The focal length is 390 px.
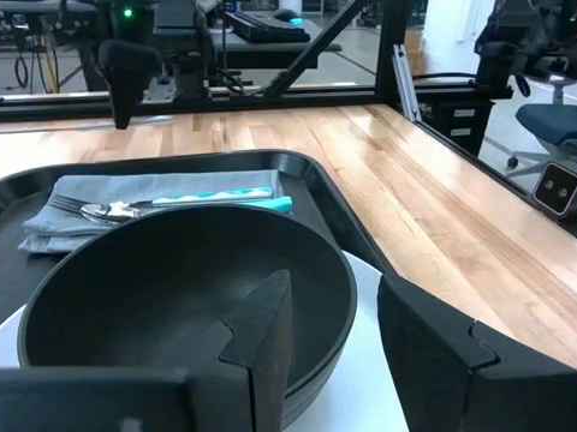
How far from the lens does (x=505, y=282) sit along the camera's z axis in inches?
12.29

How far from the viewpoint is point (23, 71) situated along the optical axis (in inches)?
142.86

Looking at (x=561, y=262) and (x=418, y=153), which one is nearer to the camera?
(x=561, y=262)

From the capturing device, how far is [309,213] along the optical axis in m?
0.408

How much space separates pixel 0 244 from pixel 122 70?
0.736 feet

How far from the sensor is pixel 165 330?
0.816ft

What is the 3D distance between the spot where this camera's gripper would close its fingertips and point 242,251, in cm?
16.4

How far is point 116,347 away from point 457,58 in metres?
3.917

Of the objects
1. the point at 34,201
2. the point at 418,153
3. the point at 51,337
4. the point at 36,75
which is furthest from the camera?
the point at 36,75

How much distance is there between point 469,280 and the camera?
1.033ft

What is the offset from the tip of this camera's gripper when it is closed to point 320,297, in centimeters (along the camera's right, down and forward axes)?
(0.5, 2.8, 11.9)

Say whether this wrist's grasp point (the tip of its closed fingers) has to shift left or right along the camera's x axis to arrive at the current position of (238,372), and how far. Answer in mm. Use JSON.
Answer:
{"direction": "left", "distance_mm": 20}

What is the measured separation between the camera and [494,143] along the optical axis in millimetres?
2645

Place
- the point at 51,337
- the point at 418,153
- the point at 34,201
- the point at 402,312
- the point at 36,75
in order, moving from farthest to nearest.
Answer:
the point at 36,75, the point at 418,153, the point at 34,201, the point at 51,337, the point at 402,312

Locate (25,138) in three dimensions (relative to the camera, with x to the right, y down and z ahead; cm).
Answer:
(-38.2, -11.3, 57.5)

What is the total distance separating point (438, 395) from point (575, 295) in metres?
0.308

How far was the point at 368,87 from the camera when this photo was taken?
0.752 m

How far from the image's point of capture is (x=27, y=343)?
0.162 metres

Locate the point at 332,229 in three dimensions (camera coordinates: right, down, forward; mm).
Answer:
(44, 14, 385)

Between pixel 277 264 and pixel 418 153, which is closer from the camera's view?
pixel 277 264

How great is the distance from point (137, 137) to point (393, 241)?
415mm

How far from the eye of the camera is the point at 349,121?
0.650 metres

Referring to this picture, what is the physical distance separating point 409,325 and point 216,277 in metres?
0.204

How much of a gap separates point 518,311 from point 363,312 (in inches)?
4.73

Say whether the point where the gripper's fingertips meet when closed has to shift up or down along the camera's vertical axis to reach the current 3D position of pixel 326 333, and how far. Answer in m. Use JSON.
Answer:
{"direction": "down", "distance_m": 0.044}

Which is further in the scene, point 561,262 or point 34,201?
point 34,201

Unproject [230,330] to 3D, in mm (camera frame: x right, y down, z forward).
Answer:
(-10, 21, 70)
